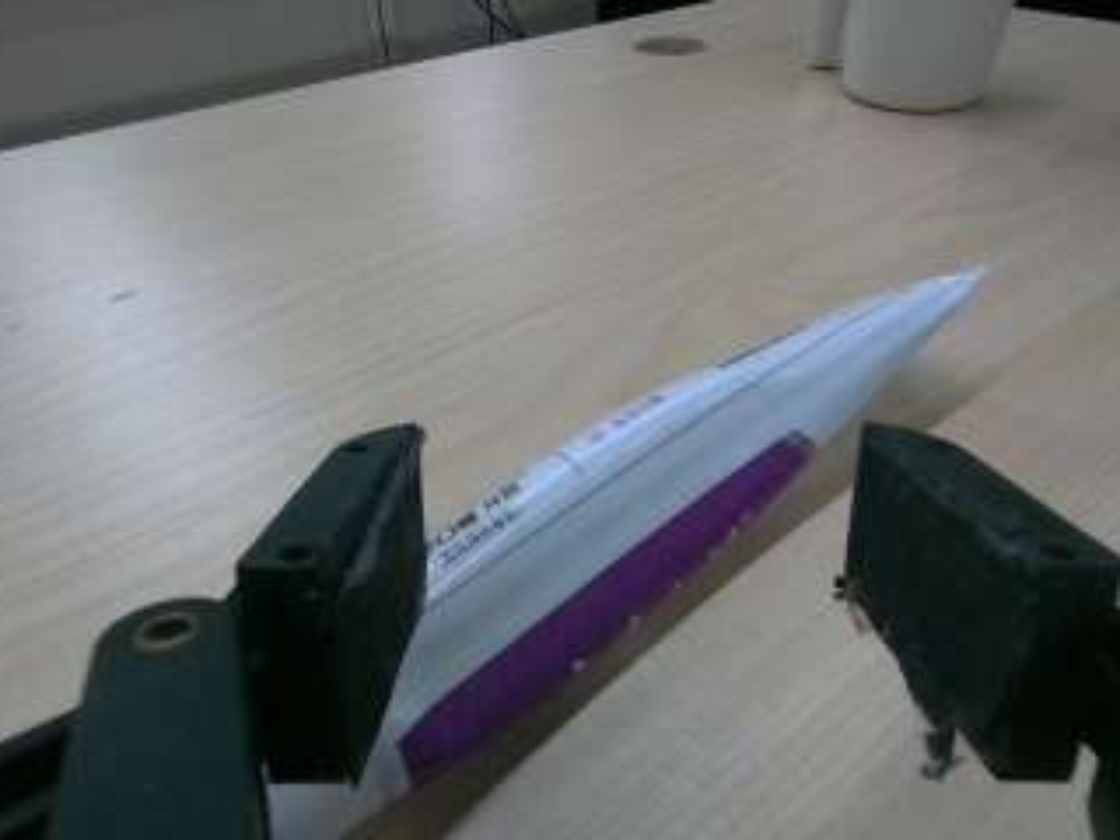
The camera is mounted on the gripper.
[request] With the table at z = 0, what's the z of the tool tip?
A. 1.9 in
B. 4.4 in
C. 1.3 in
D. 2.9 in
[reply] A.
